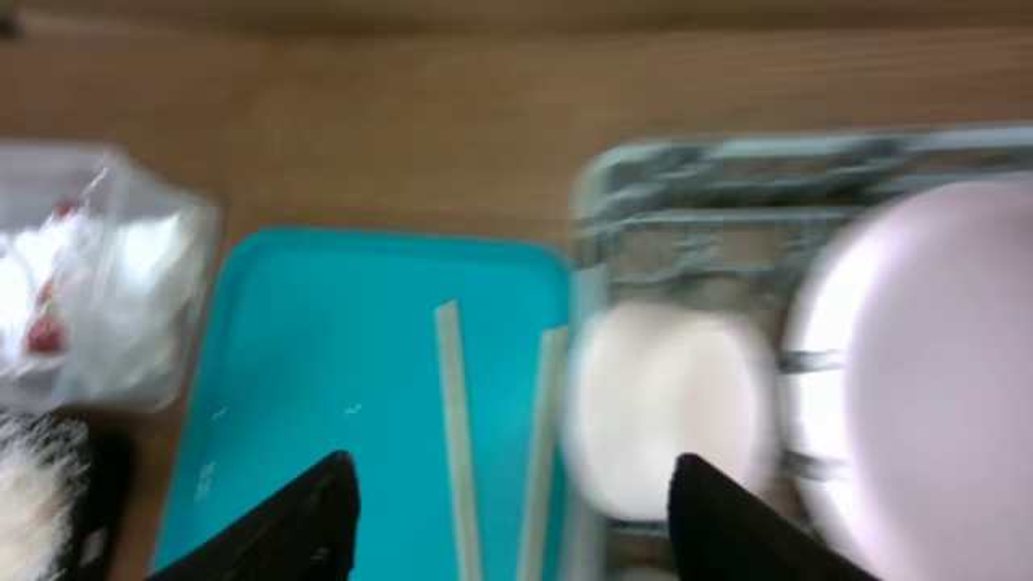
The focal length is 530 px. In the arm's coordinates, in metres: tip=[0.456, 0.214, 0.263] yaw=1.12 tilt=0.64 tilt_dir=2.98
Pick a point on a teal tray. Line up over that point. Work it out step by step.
Teal tray: at (317, 384)
Spot straight below the gripper: (581, 424)
Offset right in the image ≈ -0.213 m
Offset up in the image ≈ 0.017 m
Image right, in the arm's axes = (cos(yaw), sin(yaw)) = (cos(1.12), sin(1.12)) = (0.436, 0.900)
Image up, in the arm's axes = (-sin(yaw), cos(yaw)) = (-0.900, 0.436)
Move = offset right × image right + offset up × image up = -0.213 × (0.436, 0.900) + 0.017 × (-0.900, 0.436) = (-0.108, -0.184) m
Goal = tip + move = (0.456, 0.214) + (-0.108, -0.184) = (0.348, 0.030) m
Distance to move = √((-0.108)² + (-0.184)²) = 0.213 m
Lined up before moving (within 0.02 m)? 0.213 ≥ 0.02, so no
